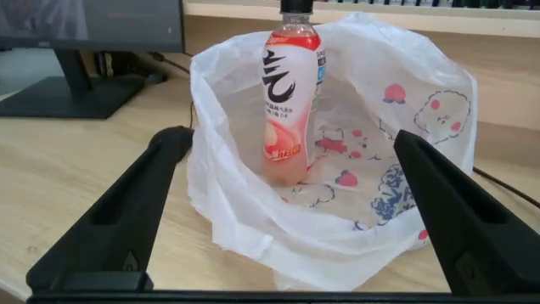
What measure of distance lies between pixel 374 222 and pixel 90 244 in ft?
0.929

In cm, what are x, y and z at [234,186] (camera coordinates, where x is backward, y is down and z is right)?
(-25.5, 3.2, -3.3)

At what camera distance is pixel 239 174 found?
258 mm

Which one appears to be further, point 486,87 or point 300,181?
point 486,87

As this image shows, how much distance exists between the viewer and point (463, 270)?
80mm

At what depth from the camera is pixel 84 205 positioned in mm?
336

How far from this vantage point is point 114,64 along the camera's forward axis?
64.7 centimetres

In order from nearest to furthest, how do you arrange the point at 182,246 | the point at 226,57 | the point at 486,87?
the point at 182,246, the point at 226,57, the point at 486,87

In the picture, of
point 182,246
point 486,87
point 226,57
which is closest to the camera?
point 182,246

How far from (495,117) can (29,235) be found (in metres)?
0.708

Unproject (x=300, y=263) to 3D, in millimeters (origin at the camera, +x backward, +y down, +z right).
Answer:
(-234, 94, 26)

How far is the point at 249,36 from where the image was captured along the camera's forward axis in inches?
13.85

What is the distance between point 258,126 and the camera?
356 millimetres

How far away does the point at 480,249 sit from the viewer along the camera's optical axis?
7.4cm

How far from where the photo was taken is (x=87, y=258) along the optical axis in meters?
0.065

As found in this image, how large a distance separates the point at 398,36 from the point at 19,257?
478 mm

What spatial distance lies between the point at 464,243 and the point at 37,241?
0.386 m

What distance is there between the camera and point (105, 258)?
0.214 ft

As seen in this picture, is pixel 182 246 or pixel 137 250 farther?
pixel 182 246

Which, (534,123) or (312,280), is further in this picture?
(534,123)

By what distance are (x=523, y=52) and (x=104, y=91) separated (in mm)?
744

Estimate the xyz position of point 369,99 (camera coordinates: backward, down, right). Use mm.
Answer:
(-387, -72, 138)

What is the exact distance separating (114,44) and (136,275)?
529mm
